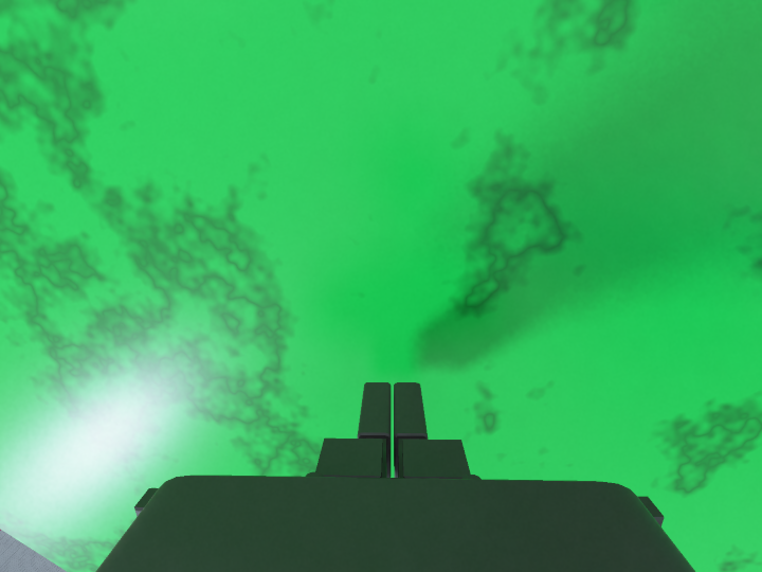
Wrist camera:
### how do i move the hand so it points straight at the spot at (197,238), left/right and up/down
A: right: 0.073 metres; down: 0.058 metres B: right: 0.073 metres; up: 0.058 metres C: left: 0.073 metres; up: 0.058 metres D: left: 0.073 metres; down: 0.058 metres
C: left: 0.073 metres; up: 0.058 metres

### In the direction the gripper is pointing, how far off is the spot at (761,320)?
0.008 metres

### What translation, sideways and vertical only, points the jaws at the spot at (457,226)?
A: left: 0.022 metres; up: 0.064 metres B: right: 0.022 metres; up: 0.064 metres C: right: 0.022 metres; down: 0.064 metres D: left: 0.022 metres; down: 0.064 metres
B: right: 0.022 metres; up: 0.064 metres

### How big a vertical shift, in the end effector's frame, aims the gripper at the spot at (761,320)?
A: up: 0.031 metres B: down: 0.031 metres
A: up: 0.031 metres

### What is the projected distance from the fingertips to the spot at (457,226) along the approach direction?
0.012 metres

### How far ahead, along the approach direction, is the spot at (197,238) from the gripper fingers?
0.016 metres

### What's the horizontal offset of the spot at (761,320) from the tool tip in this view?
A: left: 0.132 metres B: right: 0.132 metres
B: right: 0.132 metres

